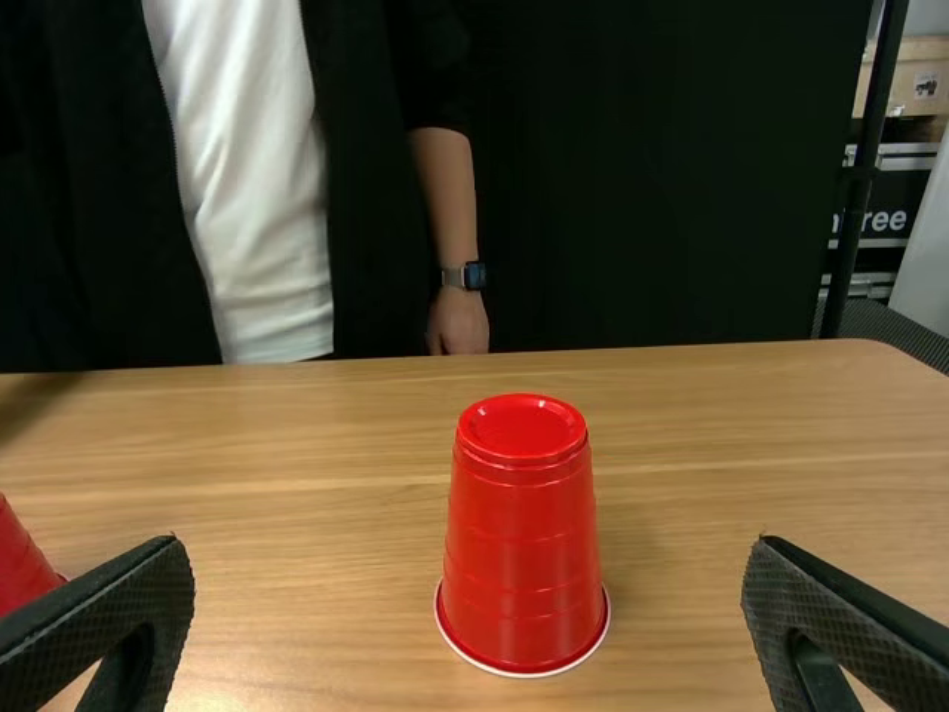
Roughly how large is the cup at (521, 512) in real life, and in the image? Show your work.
Actual size ≈ 13.9 cm
Opposite edges: (521, 395), (521, 677)
Apparent size = 677 − 395 = 282 px
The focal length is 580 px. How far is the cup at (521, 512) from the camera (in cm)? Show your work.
Distance = focal length × actual size ÷ apparent size = 580 × 13.9 ÷ 282 = 28.6 cm
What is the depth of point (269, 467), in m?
0.455
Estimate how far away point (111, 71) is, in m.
0.561
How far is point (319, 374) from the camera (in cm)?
61.1
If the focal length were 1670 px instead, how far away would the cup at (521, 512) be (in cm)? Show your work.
Distance = focal length × actual size ÷ apparent size = 1670 × 13.9 ÷ 282 = 82.3 cm
